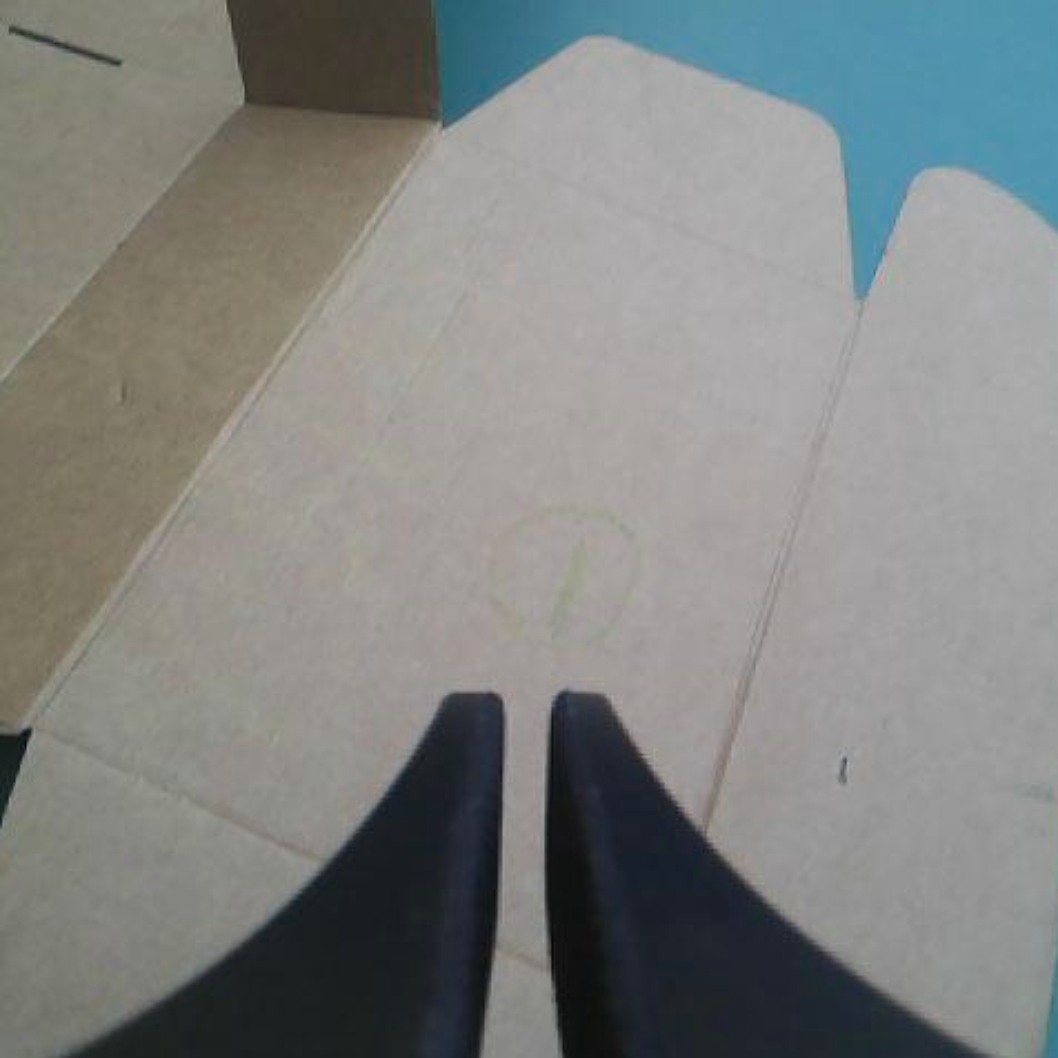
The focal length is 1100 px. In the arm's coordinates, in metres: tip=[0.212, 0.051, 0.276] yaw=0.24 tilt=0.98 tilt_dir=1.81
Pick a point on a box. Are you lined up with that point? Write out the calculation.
Box: pixel (536, 443)
Spot straight below the gripper: (508, 1053)
Offset right in the image ≈ 0.008 m
Offset up in the image ≈ 0.194 m
Image right, in the arm's axes = (cos(yaw), sin(yaw)) = (cos(0.24), sin(0.24)) = (0.971, 0.238)
Image up, in the arm's axes = (-sin(yaw), cos(yaw)) = (-0.238, 0.971)
Move = offset right * image right + offset up * image up = 0.008 * (0.971, 0.238) + 0.194 * (-0.238, 0.971) = (-0.038, 0.190) m
Target = tip + move = (0.212, 0.051) + (-0.038, 0.190) = (0.174, 0.241) m
Length of the move = sqrt((-0.038)^2 + 0.190^2) = 0.194 m
Lined up (within 0.02 m)? 0.194 >= 0.02, so no
